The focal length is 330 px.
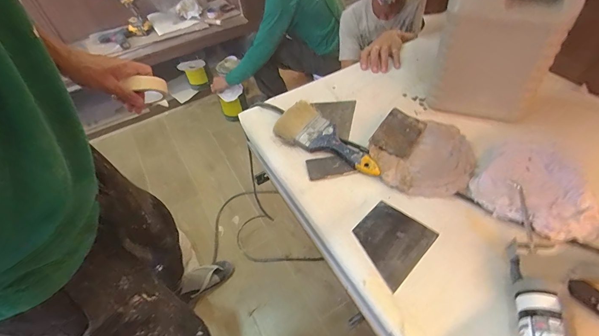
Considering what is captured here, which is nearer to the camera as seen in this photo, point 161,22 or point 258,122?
point 258,122

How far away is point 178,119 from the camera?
5.907 feet

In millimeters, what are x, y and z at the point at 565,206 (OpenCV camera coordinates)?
(365, 52, 440)

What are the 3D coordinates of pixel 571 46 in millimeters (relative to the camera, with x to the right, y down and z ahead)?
(487, -218, 569)

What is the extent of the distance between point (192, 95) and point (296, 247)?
1084 mm

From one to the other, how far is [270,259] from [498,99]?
960 mm

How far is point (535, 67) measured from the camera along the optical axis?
0.498 metres

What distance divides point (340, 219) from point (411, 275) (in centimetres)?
12.5

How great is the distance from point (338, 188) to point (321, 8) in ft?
3.177

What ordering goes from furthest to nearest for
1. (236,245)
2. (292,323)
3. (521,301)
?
1. (236,245)
2. (292,323)
3. (521,301)

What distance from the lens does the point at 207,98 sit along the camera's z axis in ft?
5.925

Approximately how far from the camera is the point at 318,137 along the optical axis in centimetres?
58.3

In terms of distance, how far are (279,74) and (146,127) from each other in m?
0.776

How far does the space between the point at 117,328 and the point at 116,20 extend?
151.0cm

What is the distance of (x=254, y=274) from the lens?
4.127 feet

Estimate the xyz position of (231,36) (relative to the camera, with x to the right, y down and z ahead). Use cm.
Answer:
(-34.5, -66.9, 164.4)

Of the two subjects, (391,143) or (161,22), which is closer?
(391,143)

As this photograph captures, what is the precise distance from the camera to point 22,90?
26.7 centimetres

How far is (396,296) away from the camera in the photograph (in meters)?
0.414

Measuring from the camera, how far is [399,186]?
506 mm

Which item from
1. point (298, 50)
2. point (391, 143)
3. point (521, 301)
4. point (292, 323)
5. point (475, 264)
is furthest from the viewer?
point (298, 50)

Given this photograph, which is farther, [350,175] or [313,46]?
[313,46]

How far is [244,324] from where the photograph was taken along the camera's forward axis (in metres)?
1.153
